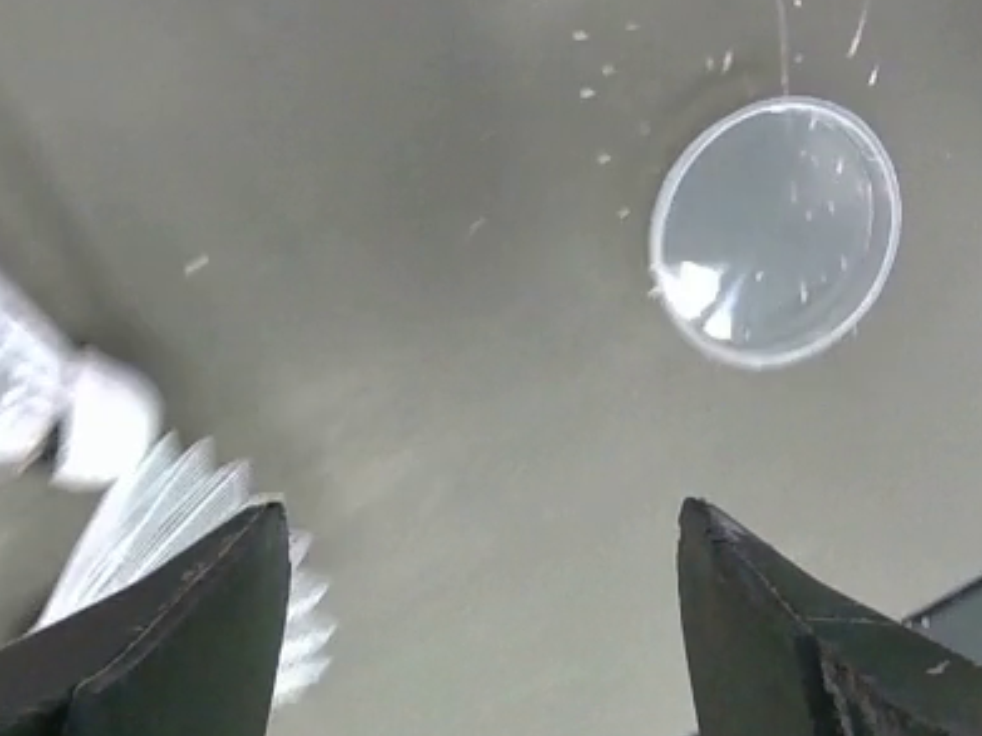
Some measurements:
Operator: Ignoring left-right and up-down, how far ahead of the fingers along the gripper's axis is the shuttlecock at x=177, y=496? Roughly is fine.
Robot: Approx. 5 centimeters
